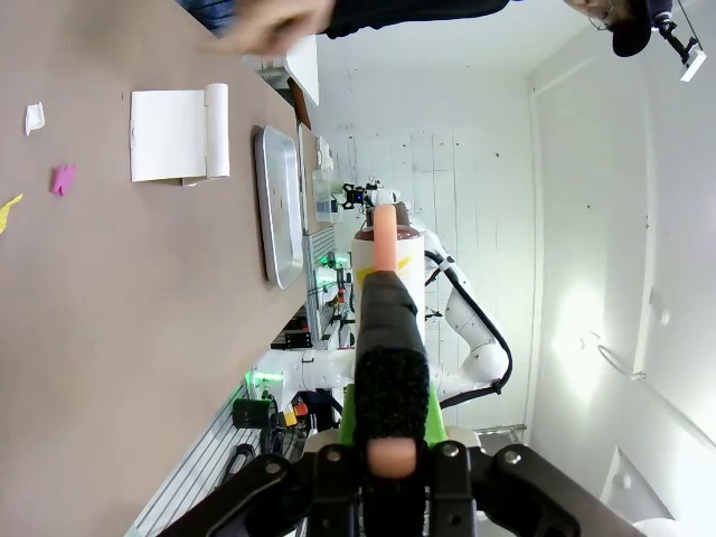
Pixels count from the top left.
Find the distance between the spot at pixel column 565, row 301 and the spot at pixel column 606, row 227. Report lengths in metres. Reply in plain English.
About 0.90 metres apart.
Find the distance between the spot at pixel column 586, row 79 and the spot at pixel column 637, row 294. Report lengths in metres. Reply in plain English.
About 1.52 metres apart.
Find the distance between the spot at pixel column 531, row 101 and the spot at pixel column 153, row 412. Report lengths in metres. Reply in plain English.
About 3.93 metres apart.
